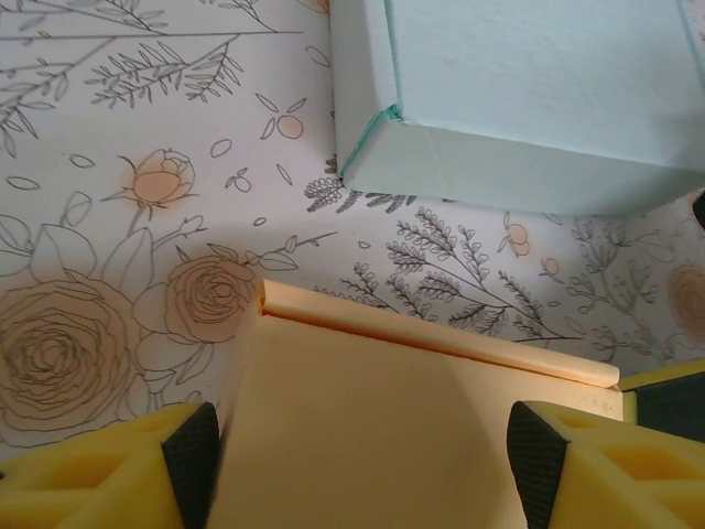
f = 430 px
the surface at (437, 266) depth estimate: 15.8 centimetres
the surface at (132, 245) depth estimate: 12.3 centimetres
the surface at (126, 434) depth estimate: 7.5 centimetres
